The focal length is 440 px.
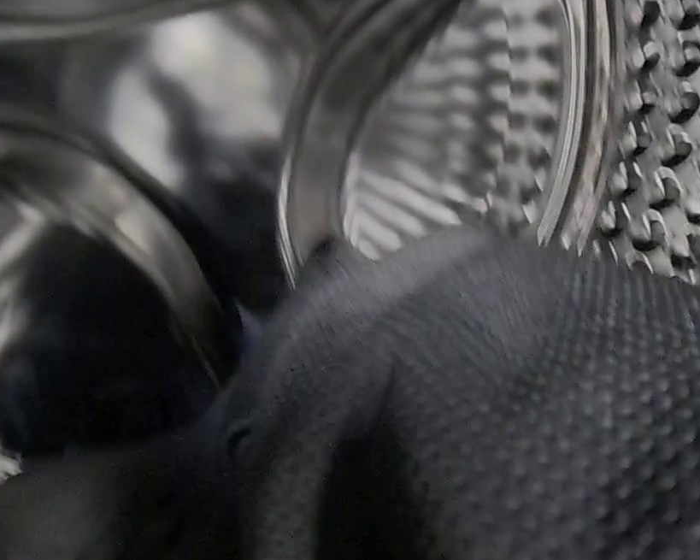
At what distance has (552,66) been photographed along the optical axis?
24.0cm

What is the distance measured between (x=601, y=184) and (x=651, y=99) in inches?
2.24

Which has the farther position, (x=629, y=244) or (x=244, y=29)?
(x=629, y=244)

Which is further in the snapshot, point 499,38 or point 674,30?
point 499,38

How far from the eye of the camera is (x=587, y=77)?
0.232m

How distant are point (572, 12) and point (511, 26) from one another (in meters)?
0.036

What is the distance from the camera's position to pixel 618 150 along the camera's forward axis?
0.736ft

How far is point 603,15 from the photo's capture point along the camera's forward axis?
0.209 m

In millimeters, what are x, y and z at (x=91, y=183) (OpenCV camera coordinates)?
(-104, -42, 170)

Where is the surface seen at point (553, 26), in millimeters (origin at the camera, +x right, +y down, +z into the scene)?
(111, -150, 227)

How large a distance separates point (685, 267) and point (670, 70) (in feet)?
0.326

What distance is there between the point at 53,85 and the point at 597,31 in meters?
0.264

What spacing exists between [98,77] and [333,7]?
97 mm

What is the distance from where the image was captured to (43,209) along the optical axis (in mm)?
167

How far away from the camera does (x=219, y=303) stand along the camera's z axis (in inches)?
8.12

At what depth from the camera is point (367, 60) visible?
189 mm

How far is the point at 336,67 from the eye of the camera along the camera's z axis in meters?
0.184

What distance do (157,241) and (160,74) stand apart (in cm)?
6.7

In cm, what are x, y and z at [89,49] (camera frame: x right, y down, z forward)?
(-10.0, -9.2, 15.3)

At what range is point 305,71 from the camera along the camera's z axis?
0.596ft
